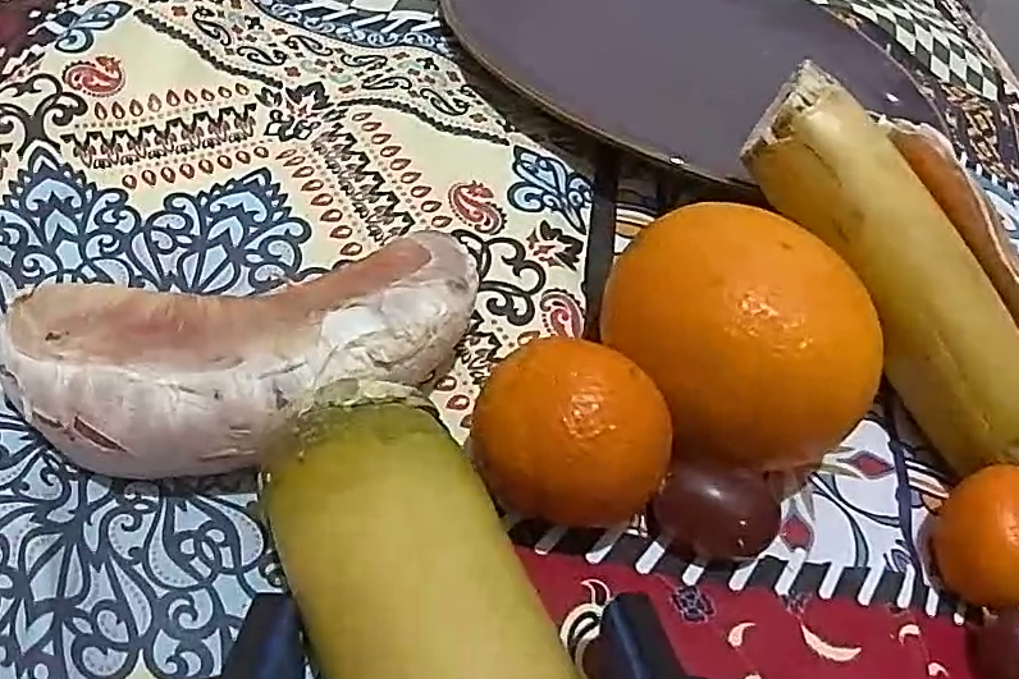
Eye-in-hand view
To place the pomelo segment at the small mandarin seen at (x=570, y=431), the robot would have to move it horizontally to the right in the image.
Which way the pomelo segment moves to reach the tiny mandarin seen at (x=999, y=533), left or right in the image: right.
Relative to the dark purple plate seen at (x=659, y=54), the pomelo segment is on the left in the image.
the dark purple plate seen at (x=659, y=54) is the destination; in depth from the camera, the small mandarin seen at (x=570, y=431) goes farther
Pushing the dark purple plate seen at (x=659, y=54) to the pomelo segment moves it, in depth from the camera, closer
